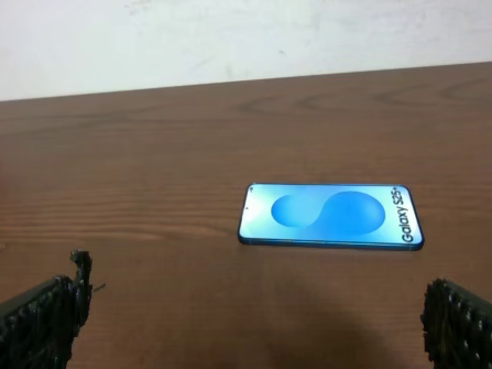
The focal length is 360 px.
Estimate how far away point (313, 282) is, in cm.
27.9
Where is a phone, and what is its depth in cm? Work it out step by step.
Position in the image: (316, 215)
Endpoints: (243, 214), (418, 218)
Size in pixels = sqrt((418 - 243)^2 + (218 - 214)^2) = 175 px
Actual size: about 15.8 cm
Distance = focal length * actual size / size in pixels = 360 * 15.8 / 175 = 32.5 cm
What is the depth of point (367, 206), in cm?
33.2
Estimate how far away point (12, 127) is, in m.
0.546
